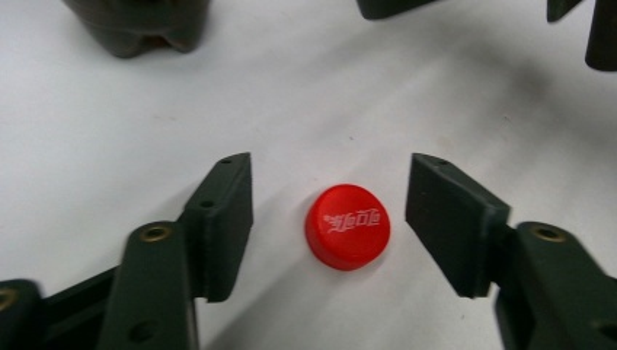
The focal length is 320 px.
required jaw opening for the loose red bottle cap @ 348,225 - 3.2 centimeters
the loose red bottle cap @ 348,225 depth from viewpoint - 11.2 centimeters
